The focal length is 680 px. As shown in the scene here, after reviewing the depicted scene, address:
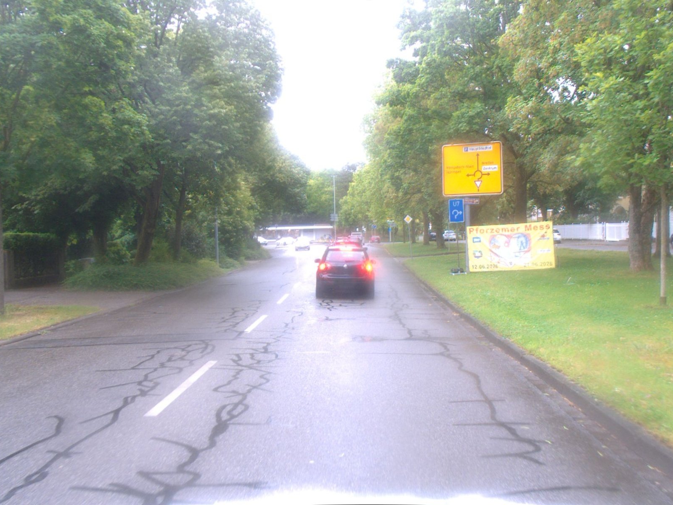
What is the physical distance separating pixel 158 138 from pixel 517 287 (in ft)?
37.3

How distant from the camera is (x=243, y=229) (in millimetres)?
45214

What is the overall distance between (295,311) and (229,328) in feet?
9.86

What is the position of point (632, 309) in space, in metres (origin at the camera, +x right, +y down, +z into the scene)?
(5.52, 1.00, 12.43)

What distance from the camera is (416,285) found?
2537 centimetres

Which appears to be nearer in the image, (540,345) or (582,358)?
(582,358)

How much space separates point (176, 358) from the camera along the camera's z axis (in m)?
9.59

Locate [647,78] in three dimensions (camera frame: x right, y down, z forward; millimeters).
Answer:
(5887, -3137, 12599)

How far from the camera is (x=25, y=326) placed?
14.1 metres

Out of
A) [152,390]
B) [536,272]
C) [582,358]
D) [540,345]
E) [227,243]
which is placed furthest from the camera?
[227,243]

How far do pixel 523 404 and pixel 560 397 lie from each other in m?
0.56

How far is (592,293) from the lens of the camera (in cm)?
1621

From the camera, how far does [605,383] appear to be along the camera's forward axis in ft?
22.4

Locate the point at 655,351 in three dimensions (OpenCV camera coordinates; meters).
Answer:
(4.00, 1.18, 8.38)

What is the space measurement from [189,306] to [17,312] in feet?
13.6

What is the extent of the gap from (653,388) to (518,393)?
1378mm

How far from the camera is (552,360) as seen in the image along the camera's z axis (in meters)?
8.49

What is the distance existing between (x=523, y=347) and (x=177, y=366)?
15.9 feet

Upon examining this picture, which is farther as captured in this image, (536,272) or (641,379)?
(536,272)

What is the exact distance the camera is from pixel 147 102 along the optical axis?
2465 centimetres

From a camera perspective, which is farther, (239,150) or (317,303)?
(239,150)

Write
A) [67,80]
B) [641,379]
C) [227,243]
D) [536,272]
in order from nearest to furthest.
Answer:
[641,379], [67,80], [536,272], [227,243]

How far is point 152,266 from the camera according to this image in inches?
1155
